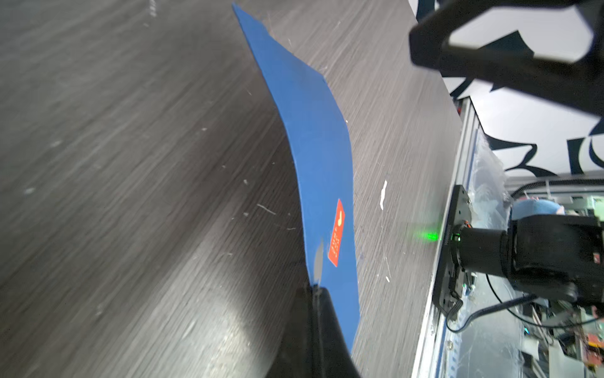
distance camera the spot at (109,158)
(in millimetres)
Approx. 107 mm.

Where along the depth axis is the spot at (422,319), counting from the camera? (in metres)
Approx. 0.280 m.

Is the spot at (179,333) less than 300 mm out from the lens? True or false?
True.

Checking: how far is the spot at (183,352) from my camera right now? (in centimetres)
Approx. 12.0 cm.

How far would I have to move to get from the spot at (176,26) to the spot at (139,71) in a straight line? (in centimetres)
Approx. 3.7 cm.

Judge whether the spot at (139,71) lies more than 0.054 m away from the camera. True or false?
True.

